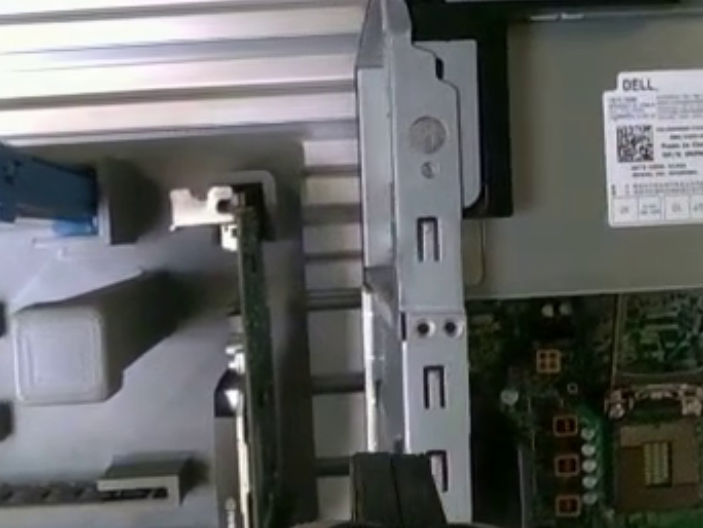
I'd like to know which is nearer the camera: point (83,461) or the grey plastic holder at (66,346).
The grey plastic holder at (66,346) is closest.
